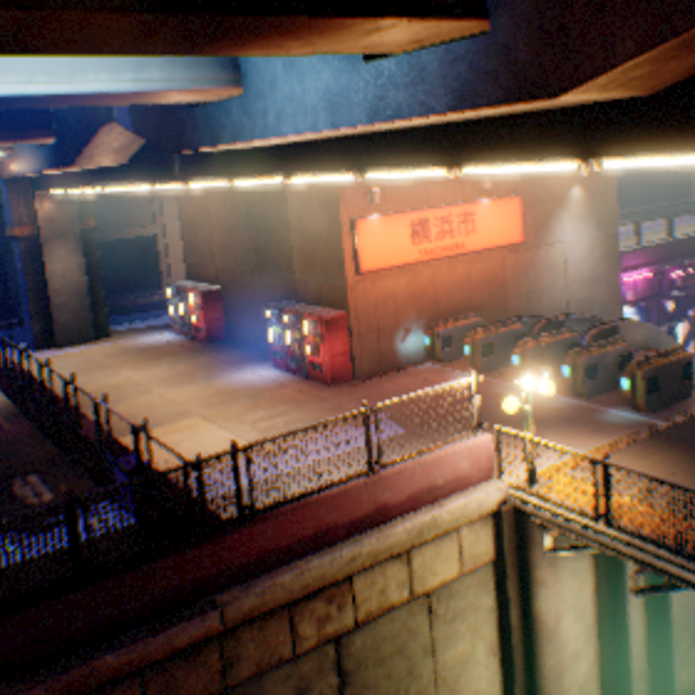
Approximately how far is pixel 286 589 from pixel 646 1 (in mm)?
10060

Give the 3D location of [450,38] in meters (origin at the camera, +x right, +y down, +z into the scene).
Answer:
(1.14, -3.43, 8.38)

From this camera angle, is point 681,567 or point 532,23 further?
point 681,567

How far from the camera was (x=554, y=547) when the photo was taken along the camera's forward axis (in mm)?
14900

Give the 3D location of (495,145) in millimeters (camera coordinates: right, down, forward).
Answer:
(1876, -2597, 9758)

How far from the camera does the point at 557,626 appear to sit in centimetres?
1586

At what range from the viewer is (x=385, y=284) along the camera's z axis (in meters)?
23.5

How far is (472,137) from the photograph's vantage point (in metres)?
10.0

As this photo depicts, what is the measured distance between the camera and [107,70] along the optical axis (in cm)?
1079

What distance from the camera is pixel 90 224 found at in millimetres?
31862

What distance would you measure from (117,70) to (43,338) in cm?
2284

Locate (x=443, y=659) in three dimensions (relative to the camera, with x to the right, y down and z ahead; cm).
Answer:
(180, 563, 1543)

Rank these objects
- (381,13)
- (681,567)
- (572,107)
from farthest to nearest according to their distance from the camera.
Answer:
1. (681,567)
2. (572,107)
3. (381,13)

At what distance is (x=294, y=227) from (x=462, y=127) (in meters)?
14.8

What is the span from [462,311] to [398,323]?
260 cm

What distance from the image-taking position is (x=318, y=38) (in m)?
7.57

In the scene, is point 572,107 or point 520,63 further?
point 572,107

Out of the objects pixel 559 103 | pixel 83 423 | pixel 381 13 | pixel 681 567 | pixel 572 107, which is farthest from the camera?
pixel 83 423

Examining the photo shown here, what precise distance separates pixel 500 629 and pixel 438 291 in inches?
440

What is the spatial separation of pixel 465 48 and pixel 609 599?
1327 cm

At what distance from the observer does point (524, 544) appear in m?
15.5

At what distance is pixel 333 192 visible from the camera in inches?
879

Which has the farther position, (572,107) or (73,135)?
(73,135)
